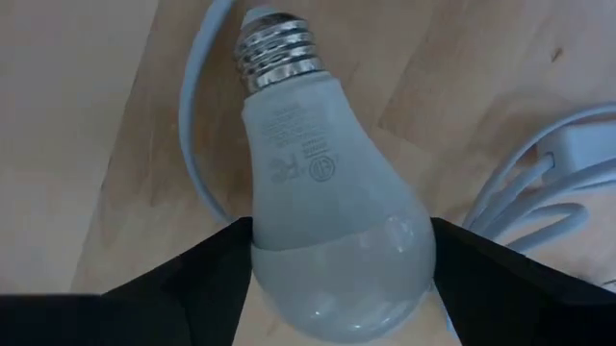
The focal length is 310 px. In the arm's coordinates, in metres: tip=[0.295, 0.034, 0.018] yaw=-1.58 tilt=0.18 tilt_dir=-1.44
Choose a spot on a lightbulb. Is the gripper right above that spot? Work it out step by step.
Lightbulb: pixel (327, 193)
Where the gripper would land: (340, 227)
Error right in the image: about -0.009 m
Error up in the image: about 0.021 m
Image right, in the arm's axes = (cos(yaw), sin(yaw)) = (cos(-1.58), sin(-1.58)) = (-0.009, -1.000)
Image up, in the arm's axes = (-sin(yaw), cos(yaw)) = (1.000, -0.009)
Move = error right * image right + error up * image up = -0.009 * (-0.009, -1.000) + 0.021 * (1.000, -0.009) = (0.021, 0.009) m
New position = tip + move = (0.295, 0.034) + (0.021, 0.009) = (0.316, 0.043) m
Length of the move = sqrt(0.021^2 + 0.009^2) = 0.023 m
Lined up (within 0.02 m)? 0.023 >= 0.02, so no
